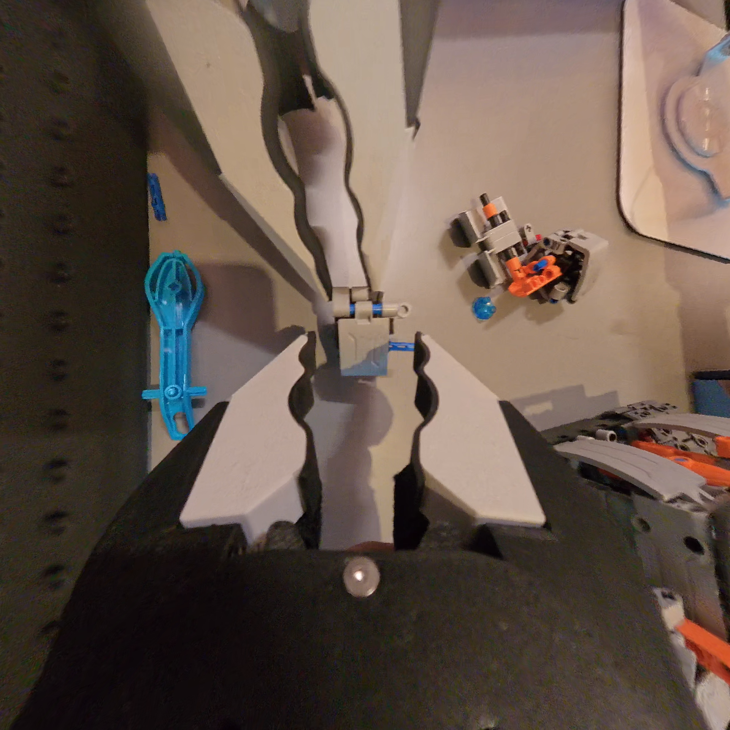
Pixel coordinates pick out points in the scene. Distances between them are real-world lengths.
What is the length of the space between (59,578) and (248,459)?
134mm

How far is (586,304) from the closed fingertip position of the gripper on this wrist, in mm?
196

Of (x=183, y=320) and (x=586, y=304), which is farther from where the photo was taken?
(x=586, y=304)

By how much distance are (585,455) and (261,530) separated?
14.8 centimetres

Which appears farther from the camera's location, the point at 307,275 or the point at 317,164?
the point at 317,164

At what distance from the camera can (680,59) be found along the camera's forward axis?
0.913 feet

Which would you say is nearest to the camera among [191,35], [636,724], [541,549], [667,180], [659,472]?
[636,724]

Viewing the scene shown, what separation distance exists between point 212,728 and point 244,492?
0.035 m

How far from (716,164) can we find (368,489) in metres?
0.417

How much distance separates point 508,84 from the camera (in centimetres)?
23.2

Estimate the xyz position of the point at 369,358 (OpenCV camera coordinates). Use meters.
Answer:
(0.002, -0.003, 0.154)

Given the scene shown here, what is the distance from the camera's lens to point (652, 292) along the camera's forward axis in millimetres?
258

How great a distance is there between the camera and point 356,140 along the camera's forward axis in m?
0.102

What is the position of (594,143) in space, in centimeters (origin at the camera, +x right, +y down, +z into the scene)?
(18.9, -18.1, 25.1)

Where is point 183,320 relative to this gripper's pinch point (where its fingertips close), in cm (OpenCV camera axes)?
(-9.6, -0.8, 0.9)

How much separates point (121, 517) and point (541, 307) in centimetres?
25.6

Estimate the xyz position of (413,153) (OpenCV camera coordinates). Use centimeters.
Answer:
(3.3, -14.5, 20.9)

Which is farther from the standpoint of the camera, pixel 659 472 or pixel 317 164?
pixel 317 164

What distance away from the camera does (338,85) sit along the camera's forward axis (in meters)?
0.093

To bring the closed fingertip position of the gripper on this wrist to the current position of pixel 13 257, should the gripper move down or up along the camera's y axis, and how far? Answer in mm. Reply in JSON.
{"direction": "up", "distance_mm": 31}

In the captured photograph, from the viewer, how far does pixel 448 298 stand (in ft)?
0.686

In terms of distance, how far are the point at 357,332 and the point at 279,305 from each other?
0.061 m

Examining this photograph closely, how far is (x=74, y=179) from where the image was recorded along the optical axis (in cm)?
14.0

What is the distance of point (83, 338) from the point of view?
138 millimetres

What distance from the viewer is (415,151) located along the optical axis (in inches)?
8.23

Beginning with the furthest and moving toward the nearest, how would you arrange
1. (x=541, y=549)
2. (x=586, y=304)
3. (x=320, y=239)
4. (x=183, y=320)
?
(x=586, y=304)
(x=320, y=239)
(x=183, y=320)
(x=541, y=549)

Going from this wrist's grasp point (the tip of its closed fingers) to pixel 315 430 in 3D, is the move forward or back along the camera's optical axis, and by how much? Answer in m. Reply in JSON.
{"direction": "forward", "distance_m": 0.028}
